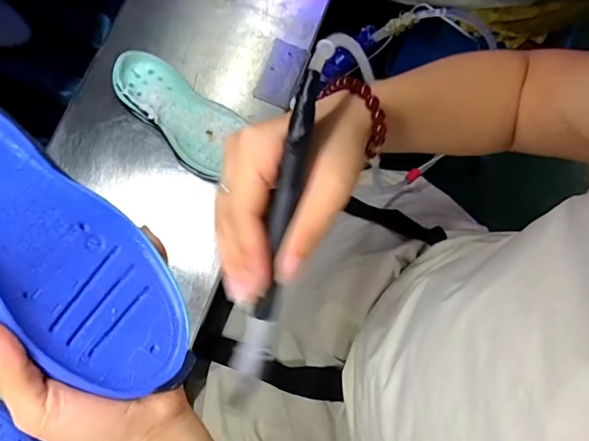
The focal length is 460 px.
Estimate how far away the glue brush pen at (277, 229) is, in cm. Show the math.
Opposite edges: (318, 44), (240, 400)
Real size parallel to the image plane ≈ 18.4 cm
Apparent size = √((318 - 240)² + (400 - 44)²) = 364 px
Depth = focal length × real size / apparent size = 460 × 18.4 / 364 = 23.3 cm
